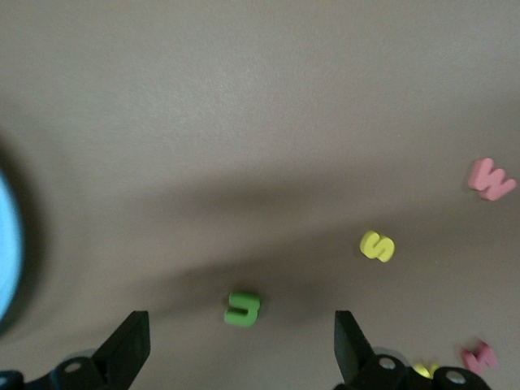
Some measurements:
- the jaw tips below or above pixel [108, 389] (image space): above
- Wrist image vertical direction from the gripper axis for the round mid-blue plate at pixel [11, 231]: up
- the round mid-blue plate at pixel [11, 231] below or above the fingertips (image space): above
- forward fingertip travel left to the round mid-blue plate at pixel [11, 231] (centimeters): 2.7
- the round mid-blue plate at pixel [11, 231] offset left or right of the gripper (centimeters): left: 14.1
